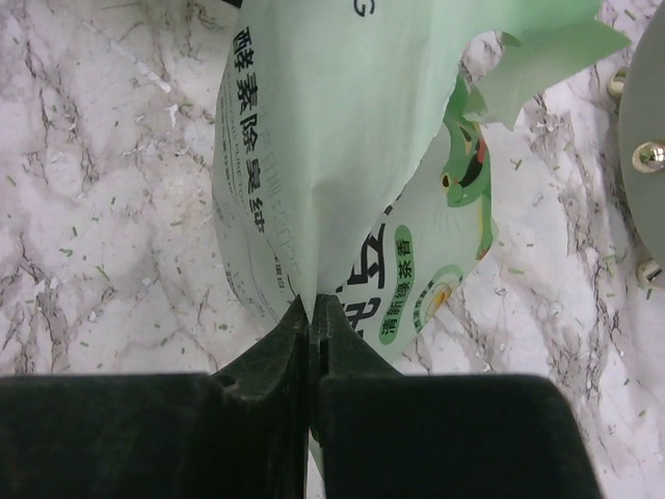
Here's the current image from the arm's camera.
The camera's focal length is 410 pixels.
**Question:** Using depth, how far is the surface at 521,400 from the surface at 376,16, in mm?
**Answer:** Somewhere around 108 millimeters.

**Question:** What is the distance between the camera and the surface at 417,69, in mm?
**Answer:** I'd say 120 millimeters.

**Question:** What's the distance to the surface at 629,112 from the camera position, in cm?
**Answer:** The camera is 29.3 centimeters from the surface at 629,112.

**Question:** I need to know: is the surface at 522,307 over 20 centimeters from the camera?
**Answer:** Yep

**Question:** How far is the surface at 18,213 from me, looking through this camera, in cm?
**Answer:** Approximately 30.2 centimeters.

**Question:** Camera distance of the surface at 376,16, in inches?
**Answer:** Roughly 4.3 inches from the viewpoint.

